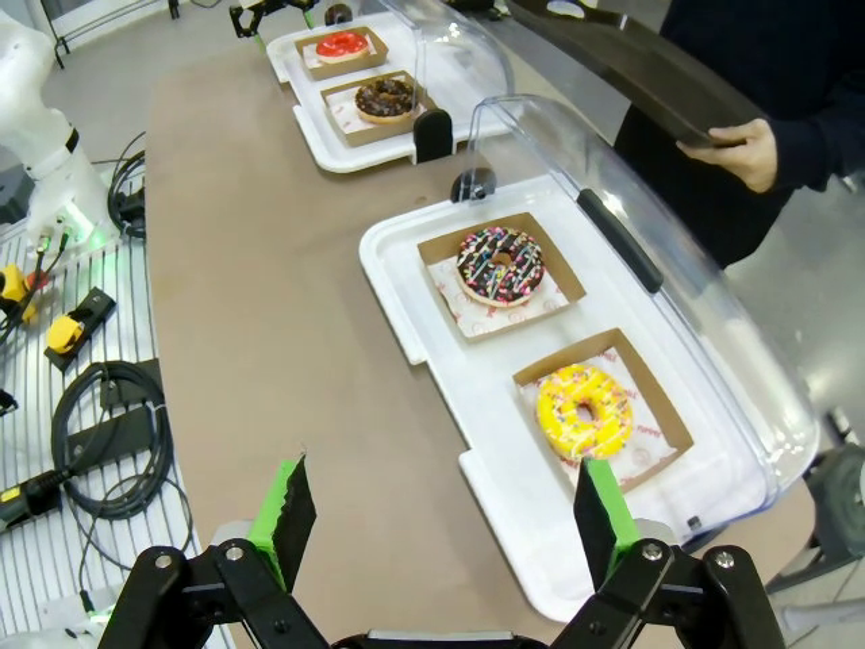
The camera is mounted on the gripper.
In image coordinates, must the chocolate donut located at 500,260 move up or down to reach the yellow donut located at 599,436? down
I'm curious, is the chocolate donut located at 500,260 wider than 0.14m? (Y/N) N
